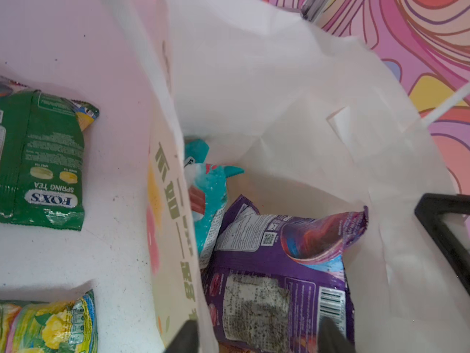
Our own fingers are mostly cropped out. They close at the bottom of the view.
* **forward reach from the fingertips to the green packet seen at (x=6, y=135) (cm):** 18
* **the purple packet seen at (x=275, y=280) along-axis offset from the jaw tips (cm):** 7
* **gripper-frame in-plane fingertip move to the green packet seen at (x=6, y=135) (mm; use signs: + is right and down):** -243, -30
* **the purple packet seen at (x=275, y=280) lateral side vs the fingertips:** right
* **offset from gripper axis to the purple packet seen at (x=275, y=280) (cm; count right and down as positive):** 2, 4
